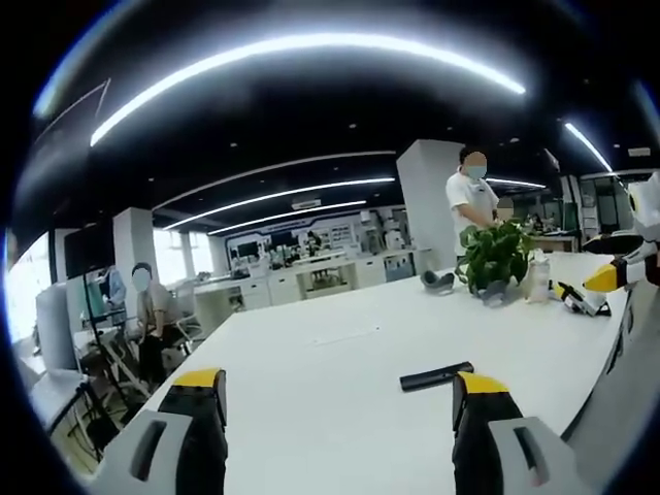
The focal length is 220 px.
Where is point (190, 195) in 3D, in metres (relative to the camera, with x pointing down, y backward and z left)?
(-1.389, -3.322, 2.951)

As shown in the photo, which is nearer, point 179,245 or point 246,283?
point 246,283

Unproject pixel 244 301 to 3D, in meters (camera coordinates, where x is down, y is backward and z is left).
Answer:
(0.466, -2.696, 1.301)

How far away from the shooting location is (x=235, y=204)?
4193 millimetres

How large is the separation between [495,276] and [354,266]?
233.5 cm

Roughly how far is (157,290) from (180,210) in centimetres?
297.9

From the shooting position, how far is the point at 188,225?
4305mm

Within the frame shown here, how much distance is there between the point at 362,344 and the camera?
58.0 cm

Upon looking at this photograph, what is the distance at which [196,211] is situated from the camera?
407.0cm

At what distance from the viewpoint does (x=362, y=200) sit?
191.21 inches

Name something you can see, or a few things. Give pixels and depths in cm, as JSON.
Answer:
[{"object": "potted plant", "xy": [496, 258], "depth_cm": 66.4}, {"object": "remote control", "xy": [435, 376], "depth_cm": 35.5}, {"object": "white worktop", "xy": [308, 382], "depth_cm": 44.0}]

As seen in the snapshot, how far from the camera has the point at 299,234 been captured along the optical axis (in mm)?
4886

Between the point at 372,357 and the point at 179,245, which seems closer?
the point at 372,357

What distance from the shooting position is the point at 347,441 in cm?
25.3

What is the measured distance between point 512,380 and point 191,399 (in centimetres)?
45.4

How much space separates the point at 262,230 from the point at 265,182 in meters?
1.48

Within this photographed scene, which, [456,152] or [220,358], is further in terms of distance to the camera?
[456,152]

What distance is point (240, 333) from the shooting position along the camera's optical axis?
0.82m
